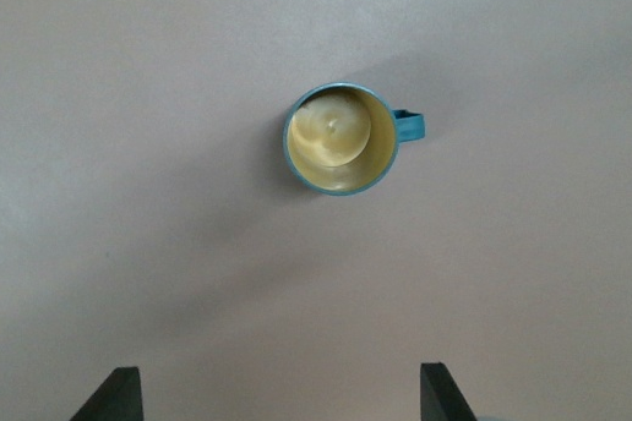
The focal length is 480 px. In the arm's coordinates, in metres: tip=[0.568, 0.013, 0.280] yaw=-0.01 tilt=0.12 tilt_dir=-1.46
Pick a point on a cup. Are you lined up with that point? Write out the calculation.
Cup: pixel (343, 135)
Spot straight below the gripper: (295, 191)
Error right in the image ≈ 0.043 m
Error up in the image ≈ 0.051 m
Image right, in the arm's axes = (cos(yaw), sin(yaw)) = (cos(-0.01), sin(-0.01)) = (1.000, -0.010)
Image up, in the arm's axes = (-sin(yaw), cos(yaw)) = (0.010, 1.000)
Move = error right × image right + error up × image up = 0.043 × (1.000, -0.010) + 0.051 × (0.010, 1.000) = (0.044, 0.051) m
New position = tip + move = (0.568, 0.013) + (0.044, 0.051) = (0.612, 0.064) m
Length of the move = √(0.044² + 0.051²) = 0.067 m
Lined up (within 0.02 m)? 0.067 ≥ 0.02, so no
